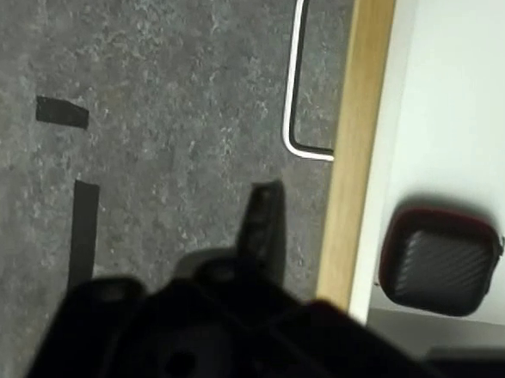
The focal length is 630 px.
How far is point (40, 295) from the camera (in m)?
1.295
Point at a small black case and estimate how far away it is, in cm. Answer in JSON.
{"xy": [440, 260], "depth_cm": 42.5}
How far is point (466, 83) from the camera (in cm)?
41.0
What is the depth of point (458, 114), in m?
0.416
